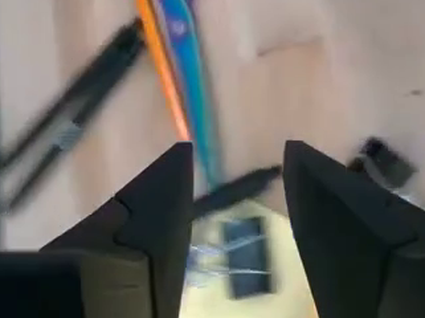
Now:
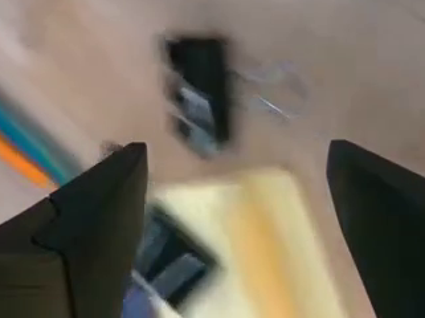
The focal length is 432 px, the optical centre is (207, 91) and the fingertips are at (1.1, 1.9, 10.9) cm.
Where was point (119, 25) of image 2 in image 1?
[343, 102]
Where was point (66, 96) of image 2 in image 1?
[257, 103]
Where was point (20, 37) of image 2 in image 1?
[258, 47]
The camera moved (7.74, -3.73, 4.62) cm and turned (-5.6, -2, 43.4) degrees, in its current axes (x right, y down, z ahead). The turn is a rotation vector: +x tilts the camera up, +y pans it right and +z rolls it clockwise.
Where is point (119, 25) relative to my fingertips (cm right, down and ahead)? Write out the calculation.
Match in image 1: (343, 102)
Lens distortion: small
Corrected for the turn = (343, 102) rotated by (5.6, 2, -43.4) degrees = (314, -41)
Shift in x = 314 - 119 = 195 px
Pixels from centre = 314 - 207 = 107 px
Depth = (focal length * move right - pixels from centre * move ahead) / shift = (432 * 7.74 - 107 * 4.62) / 195 = (3343.68 - 494.34) / 195 = 2849.34 / 195 = 14.6 cm
Right of the camera = (x - centre x) * depth / focal length = (119 - 207) * 14.6 / 432 = -3.0 cm
Down from the camera = (y - centre y) * depth / focal length = (25 - 91) * 14.6 / 432 = -2.2 cm
Offset = (right, down, depth) - fingertips = (-3.0, -2.2, 14.6) - (1.1, 1.9, 10.9) = (-4.1, -4.1, 3.7) cm
Between the fingers? no
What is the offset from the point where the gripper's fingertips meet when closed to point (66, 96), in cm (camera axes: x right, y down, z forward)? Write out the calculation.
Match in image 1: (257, 103)
Lens distortion: small
Corrected for the turn = (257, 103) rotated by (5.6, 2, -43.4) degrees = (250, 21)
Shift in x = 250 - 66 = 184 px
Pixels from centre = 250 - 207 = 43 px
Depth = (focal length * move right - pixels from centre * move ahead) / shift = (432 * 7.74 - 43 * 4.62) / 184 = (3343.68 - 198.66) / 184 = 3145.02 / 184 = 17.1 cm
Right of the camera = (x - centre x) * depth / focal length = (66 - 207) * 17.1 / 432 = -5.6 cm
Down from the camera = (y - centre y) * depth / focal length = (96 - 91) * 17.1 / 432 = 0.2 cm
Offset = (right, down, depth) - fingertips = (-5.6, 0.2, 17.1) - (1.1, 1.9, 10.9) = (-6.7, -1.7, 6.2) cm
Between the fingers? no
